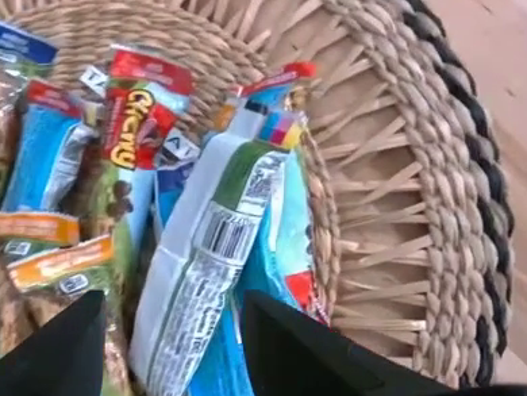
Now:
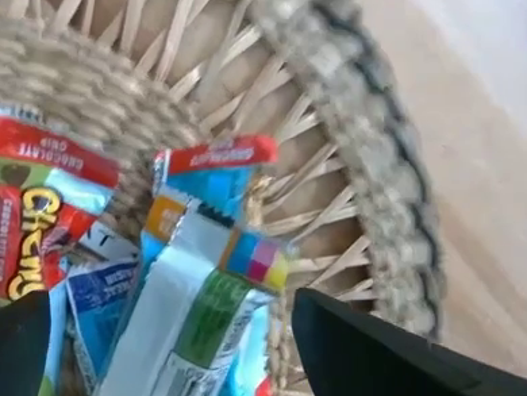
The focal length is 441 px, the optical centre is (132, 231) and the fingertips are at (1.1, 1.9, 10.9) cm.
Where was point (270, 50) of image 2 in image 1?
[330, 12]
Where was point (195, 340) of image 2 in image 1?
[226, 186]
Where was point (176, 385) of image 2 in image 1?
[211, 227]
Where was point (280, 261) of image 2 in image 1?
[295, 126]
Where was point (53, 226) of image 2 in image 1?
[146, 117]
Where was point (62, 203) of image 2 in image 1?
[154, 102]
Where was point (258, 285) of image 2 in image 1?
[278, 147]
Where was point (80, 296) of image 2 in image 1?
[162, 183]
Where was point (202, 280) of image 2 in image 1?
[237, 146]
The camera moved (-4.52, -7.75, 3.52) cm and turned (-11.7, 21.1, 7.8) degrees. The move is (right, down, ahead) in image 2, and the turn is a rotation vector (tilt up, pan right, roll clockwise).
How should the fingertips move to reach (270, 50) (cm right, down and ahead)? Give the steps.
In image 1: (330, 12)
Lens distortion: small
Without the rotation = (330, 12) rotated by (11.7, -21.1, -7.8) degrees = (131, -106)
Disparity in y = -106 − 50 = -156 px
Pixels from centre = -106 − 231 = -337 px
Depth = (focal length × move down − pixels from centre × move ahead) / disparity = (441 × (-7.75) − (-337) × 3.52) / (-156) = (-3417.75 − (-1186.24)) / (-156) = -2231.51 / (-156) = 14.3 cm
Right of the camera = (x − centre x) × depth / focal length = (270 − 132) × 14.3 / 441 = 4.5 cm
Down from the camera = (y − centre y) × depth / focal length = (50 − 231) × 14.3 / 441 = -5.9 cm
From the fingertips = (right, down, depth) − fingertips = (4.5, -5.9, 14.3) − (1.1, 1.9, 10.9) = (3.4, -7.8, 3.4) cm
Between the fingers? no
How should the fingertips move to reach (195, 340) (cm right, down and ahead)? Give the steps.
In image 1: (226, 186)
Lens distortion: small
Without the rotation = (226, 186) rotated by (11.7, -21.1, -7.8) degrees = (48, 90)
Disparity in y = 90 − 340 = -250 px
Pixels from centre = 90 − 231 = -141 px
Depth = (focal length × move down − pixels from centre × move ahead) / disparity = (441 × (-7.75) − (-141) × 3.52) / (-250) = (-3417.75 − (-496.32)) / (-250) = -2921.43 / (-250) = 11.7 cm
Right of the camera = (x − centre x) × depth / focal length = (195 − 132) × 11.7 / 441 = 1.7 cm
Down from the camera = (y − centre y) × depth / focal length = (340 − 231) × 11.7 / 441 = 2.9 cm
From the fingertips = (right, down, depth) − fingertips = (1.7, 2.9, 11.7) − (1.1, 1.9, 10.9) = (0.6, 1.0, 0.8) cm
Between the fingers? maybe
